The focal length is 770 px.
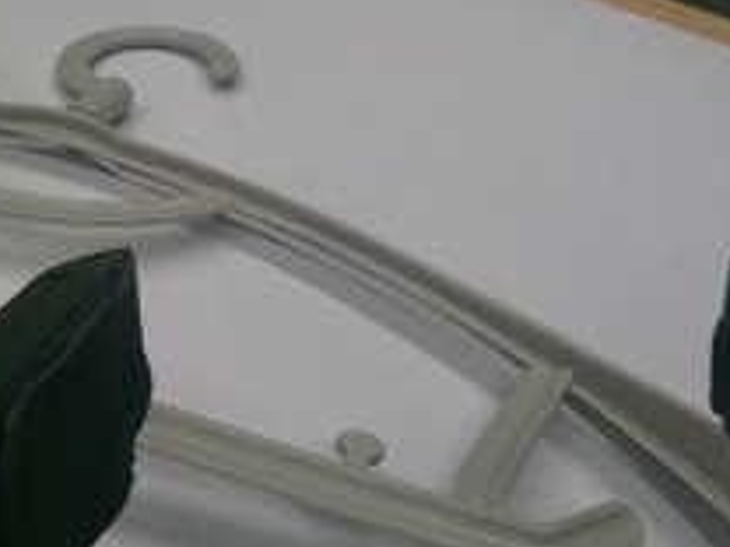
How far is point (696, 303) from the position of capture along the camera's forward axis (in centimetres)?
23.9

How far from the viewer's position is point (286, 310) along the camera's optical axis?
20.9 centimetres

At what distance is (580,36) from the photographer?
369 mm

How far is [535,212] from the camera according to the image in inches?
10.22

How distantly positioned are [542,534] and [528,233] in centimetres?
11.3

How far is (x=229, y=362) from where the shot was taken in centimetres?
19.3

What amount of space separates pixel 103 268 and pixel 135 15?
0.26 metres

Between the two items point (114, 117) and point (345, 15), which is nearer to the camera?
point (114, 117)

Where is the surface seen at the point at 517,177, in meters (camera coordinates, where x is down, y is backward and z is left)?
(-0.035, -0.273, -0.055)

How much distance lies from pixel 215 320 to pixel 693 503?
0.412 feet

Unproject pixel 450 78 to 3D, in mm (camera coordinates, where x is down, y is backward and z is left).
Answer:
(-82, -317, -36)

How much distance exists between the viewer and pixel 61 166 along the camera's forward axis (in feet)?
0.77

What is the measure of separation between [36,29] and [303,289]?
168 millimetres

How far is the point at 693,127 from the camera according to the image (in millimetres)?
320

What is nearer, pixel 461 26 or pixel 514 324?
pixel 514 324

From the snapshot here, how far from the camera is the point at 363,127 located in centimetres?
28.0

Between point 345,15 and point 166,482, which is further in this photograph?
point 345,15

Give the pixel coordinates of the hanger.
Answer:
(321, 243)
